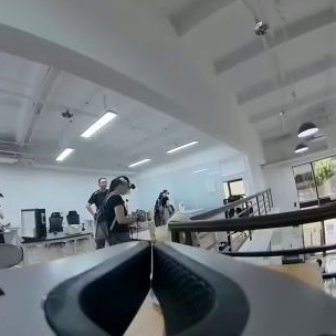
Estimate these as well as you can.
> How much further from the camera does the spot at pixel (108, 165) appear to be than the spot at pixel (241, 142), in meters?
The spot at pixel (108, 165) is 2.45 metres farther back.
> Is the spot at pixel (271, 236) located more distant from the camera compared to the spot at pixel (92, 21)? (yes/no)
yes
> Looking at this photo, is the spot at pixel (193, 309) or the spot at pixel (300, 155) farther from where the picture was taken?
The spot at pixel (300, 155) sits farther back.
> Checking: how far is the spot at pixel (291, 213) from my camera right now, in meters?
Roughly 0.83 metres from the viewpoint.
> how far apart the spot at pixel (108, 165) and the spot at pixel (300, 155)
Answer in meters.
The distance is about 7.05 metres.
> What's the distance between the spot at pixel (241, 142) and the spot at pixel (271, 236), in meters?
Straight line: 2.33 metres.
> how far away is the spot at pixel (92, 21) from the spot at pixel (193, 309)
Answer in meters.
The distance is about 1.61 metres.
